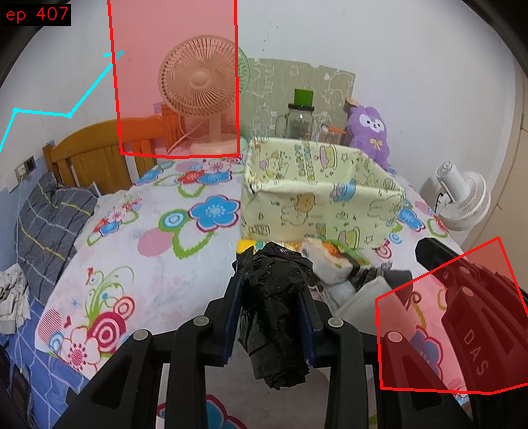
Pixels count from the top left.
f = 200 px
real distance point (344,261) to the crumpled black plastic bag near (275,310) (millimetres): 112
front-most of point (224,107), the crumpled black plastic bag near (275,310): crumpled black plastic bag near (275,310)
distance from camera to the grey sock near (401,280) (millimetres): 166
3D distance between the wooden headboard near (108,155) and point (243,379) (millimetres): 912
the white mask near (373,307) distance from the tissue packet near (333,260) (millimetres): 57
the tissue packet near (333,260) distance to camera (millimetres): 177
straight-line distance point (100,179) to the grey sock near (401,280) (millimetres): 1078
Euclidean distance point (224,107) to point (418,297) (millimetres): 526
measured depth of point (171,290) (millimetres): 200
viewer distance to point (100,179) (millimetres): 686
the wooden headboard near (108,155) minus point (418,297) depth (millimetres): 418
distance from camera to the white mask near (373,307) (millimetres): 139
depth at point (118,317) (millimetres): 163
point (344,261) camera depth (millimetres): 181
